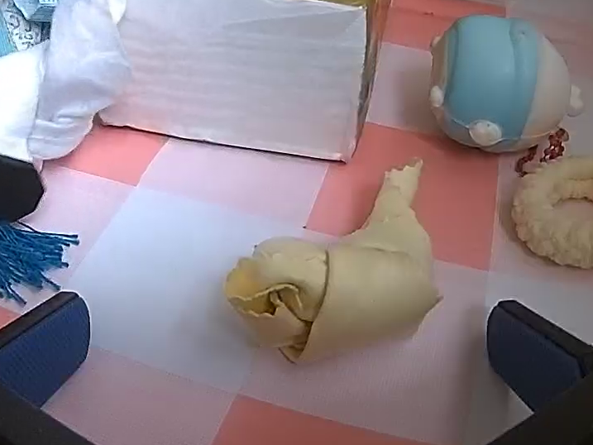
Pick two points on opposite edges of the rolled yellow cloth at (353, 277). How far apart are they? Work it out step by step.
Actual size ≈ 4.7 cm
Edge pixels: (252, 334), (428, 236)
Size in the image = √((428 - 252)² + (334 - 236)²) = 201 px
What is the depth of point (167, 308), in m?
0.156
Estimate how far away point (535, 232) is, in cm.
16.7
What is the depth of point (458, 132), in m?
0.194
